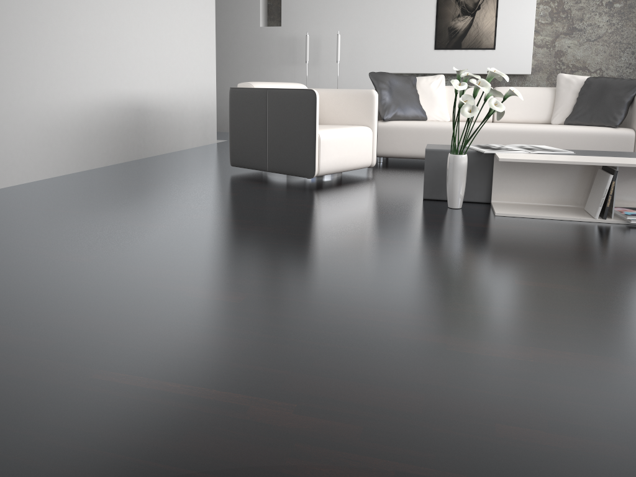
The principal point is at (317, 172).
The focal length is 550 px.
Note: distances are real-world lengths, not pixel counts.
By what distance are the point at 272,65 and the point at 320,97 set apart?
3.27m

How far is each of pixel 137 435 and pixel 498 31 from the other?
667 centimetres

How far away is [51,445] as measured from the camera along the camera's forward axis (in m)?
1.03

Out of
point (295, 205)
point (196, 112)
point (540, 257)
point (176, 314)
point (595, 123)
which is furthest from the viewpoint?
point (196, 112)

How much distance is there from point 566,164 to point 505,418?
2.29 meters

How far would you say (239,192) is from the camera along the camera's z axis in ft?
11.4

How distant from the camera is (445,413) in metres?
1.15

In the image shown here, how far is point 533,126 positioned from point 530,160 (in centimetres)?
188

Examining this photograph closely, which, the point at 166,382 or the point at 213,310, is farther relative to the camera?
the point at 213,310

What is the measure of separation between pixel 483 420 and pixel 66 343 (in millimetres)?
1046

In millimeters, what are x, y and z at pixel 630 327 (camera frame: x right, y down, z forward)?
(908, 449, 1592)

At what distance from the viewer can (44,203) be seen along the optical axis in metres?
3.08

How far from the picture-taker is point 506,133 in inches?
182

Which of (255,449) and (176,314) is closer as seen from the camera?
(255,449)

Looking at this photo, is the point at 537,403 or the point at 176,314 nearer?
the point at 537,403

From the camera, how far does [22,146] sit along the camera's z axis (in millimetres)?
3646

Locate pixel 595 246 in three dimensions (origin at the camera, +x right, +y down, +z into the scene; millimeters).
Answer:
(1228, 324, 2416)

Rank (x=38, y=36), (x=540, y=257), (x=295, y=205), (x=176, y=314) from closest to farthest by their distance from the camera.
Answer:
(x=176, y=314) → (x=540, y=257) → (x=295, y=205) → (x=38, y=36)

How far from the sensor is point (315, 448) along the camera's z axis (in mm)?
1034

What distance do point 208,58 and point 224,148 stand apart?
109 centimetres

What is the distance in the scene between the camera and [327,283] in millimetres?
1902

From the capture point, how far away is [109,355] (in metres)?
1.37

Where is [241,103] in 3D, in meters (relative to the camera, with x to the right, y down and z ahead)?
(-0.58, -0.52, 4.12)
